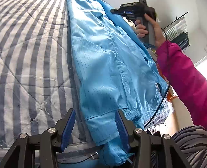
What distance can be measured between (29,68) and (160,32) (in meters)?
0.335

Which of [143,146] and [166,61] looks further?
[166,61]

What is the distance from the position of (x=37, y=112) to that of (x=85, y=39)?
0.645 feet

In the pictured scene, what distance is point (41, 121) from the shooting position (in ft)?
0.348

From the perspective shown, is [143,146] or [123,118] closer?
[143,146]

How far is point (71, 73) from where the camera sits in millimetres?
176

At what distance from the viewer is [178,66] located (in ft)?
0.743

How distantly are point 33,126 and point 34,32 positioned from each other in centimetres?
17.9

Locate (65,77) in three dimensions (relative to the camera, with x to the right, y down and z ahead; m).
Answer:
(-0.066, -0.012, 0.165)

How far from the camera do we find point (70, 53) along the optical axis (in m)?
0.197

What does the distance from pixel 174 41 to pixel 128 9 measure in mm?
2575

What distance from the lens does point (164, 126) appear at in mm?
1379

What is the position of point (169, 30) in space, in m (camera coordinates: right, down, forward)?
(1.556, -1.239, 1.665)

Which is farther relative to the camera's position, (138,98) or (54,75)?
(138,98)

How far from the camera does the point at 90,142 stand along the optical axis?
0.477 ft

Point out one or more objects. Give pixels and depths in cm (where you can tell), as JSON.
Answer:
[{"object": "pink sleeve", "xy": [191, 84]}, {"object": "striped quilt", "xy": [13, 56], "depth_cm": 10.3}, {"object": "light blue work jacket", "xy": [110, 67], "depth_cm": 24.9}]

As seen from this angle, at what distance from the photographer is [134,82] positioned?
12.23 inches

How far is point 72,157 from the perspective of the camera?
0.379ft
